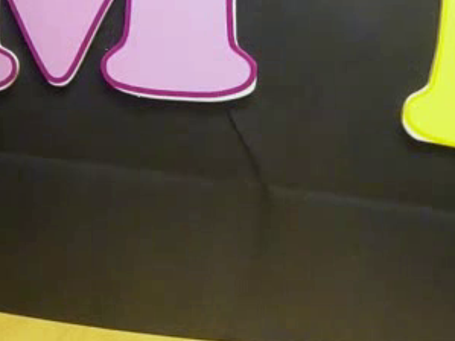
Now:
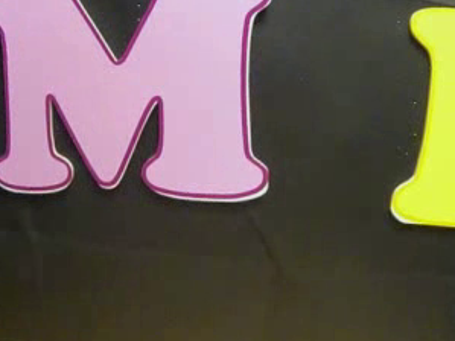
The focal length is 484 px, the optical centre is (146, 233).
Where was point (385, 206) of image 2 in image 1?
[395, 117]
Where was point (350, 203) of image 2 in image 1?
[354, 112]
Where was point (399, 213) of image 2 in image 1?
[411, 128]
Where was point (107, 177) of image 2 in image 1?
[58, 71]
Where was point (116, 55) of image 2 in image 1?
out of view
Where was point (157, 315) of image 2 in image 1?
[113, 256]
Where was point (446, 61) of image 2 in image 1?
out of view
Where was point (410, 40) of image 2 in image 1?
out of view
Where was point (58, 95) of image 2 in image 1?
out of view
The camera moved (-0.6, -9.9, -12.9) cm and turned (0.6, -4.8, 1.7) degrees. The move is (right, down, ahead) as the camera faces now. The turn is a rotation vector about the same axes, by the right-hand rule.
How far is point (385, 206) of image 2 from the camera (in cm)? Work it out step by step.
Same point in image 1: (395, 117)
Lens distortion: too large to triangulate
Depth ~ 56.0 cm
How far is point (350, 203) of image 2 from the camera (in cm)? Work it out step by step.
Same point in image 1: (354, 112)
Lens distortion: too large to triangulate
Depth ~ 56.8 cm
